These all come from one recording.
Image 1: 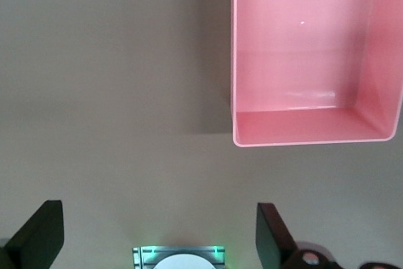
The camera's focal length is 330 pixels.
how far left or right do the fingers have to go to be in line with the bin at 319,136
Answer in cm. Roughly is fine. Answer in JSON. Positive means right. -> {"right_cm": 22}
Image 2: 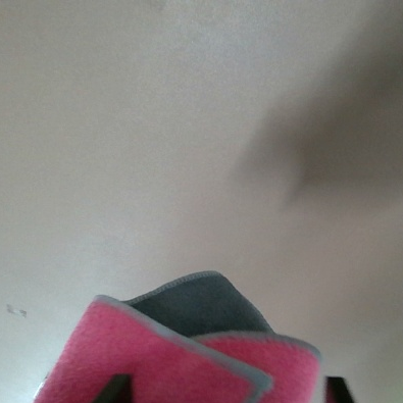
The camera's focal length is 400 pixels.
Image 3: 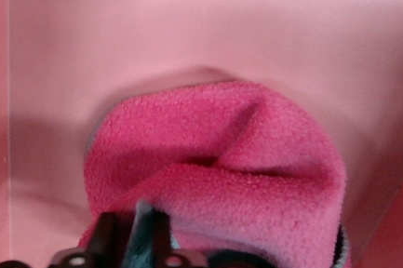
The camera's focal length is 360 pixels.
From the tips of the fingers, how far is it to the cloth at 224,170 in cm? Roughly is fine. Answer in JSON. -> {"estimate_cm": 5}
